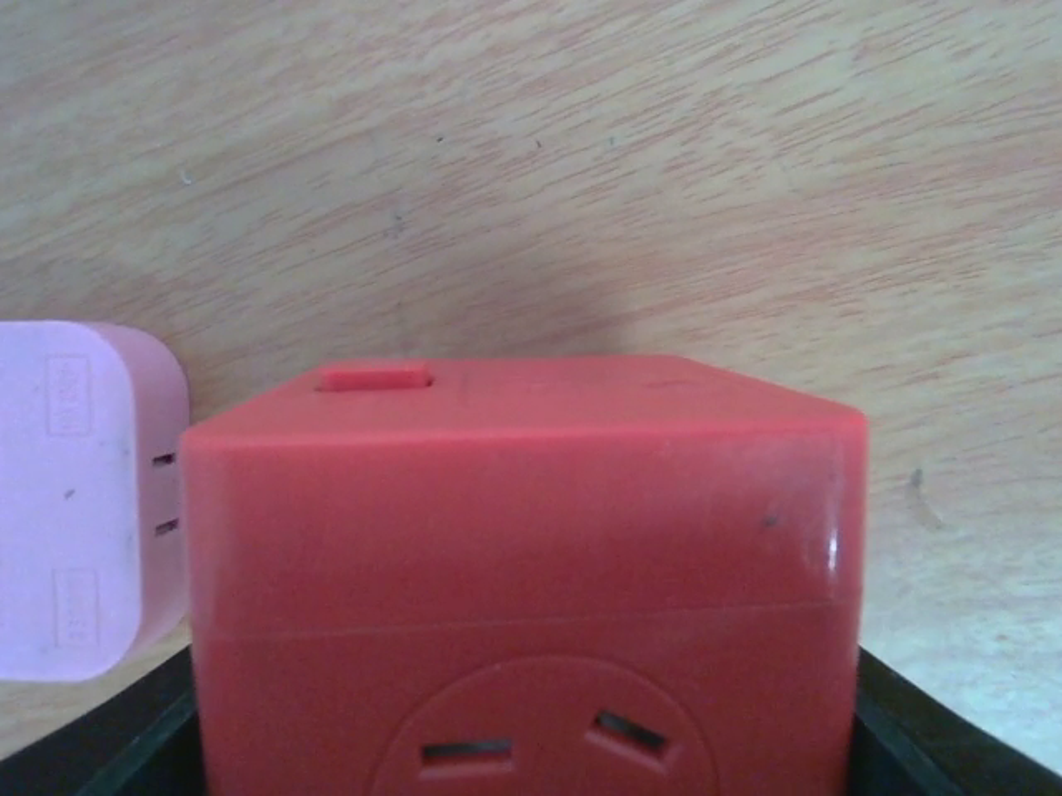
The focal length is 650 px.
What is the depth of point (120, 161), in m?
0.127
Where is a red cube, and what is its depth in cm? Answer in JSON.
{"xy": [503, 576], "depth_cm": 5.1}
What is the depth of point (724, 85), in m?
0.117
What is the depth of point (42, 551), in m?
0.115
